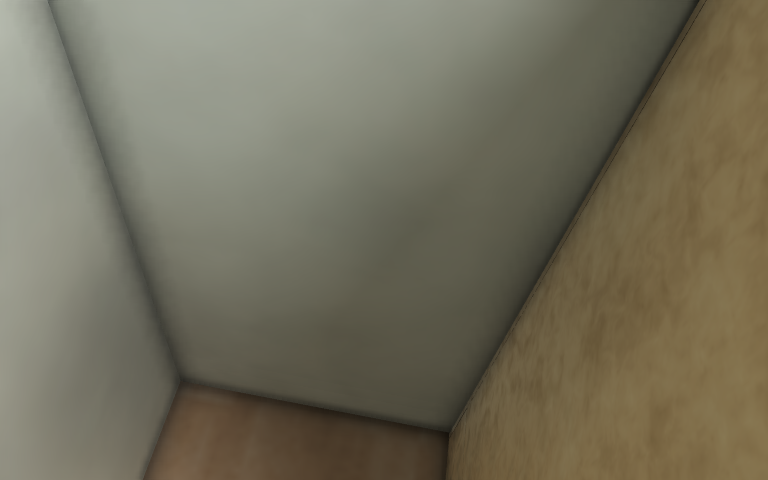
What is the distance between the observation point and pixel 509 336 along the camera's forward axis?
28.07 inches

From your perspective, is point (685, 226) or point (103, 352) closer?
point (685, 226)

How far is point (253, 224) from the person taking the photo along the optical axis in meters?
0.637

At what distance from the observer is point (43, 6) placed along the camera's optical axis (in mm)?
455

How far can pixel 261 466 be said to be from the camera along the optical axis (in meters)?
0.932

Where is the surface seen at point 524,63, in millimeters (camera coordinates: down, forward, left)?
(-126, 439, -101)

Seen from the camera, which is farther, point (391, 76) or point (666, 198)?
point (391, 76)

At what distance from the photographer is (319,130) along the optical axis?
1.705ft

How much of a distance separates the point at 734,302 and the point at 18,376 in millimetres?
532

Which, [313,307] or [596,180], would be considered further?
[313,307]

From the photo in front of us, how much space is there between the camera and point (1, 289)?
47.0 cm

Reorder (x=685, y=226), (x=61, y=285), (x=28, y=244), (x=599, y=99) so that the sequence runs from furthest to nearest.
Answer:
(x=61, y=285)
(x=28, y=244)
(x=599, y=99)
(x=685, y=226)

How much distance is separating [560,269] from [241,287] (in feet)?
1.243

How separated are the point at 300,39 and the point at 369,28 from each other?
5.4 cm

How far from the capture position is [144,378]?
826mm

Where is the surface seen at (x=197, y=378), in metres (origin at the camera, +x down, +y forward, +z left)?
(0.221, 0.980, 0.298)

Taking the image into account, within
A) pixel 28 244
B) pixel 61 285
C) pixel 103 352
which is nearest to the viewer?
pixel 28 244

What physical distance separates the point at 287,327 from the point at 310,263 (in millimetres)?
158

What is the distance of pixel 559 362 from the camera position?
1.697 feet

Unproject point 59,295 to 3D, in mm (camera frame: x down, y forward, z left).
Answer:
(51, 559, 296)

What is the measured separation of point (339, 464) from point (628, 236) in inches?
26.54

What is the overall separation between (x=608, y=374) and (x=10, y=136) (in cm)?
45.5

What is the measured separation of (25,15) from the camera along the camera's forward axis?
436 mm
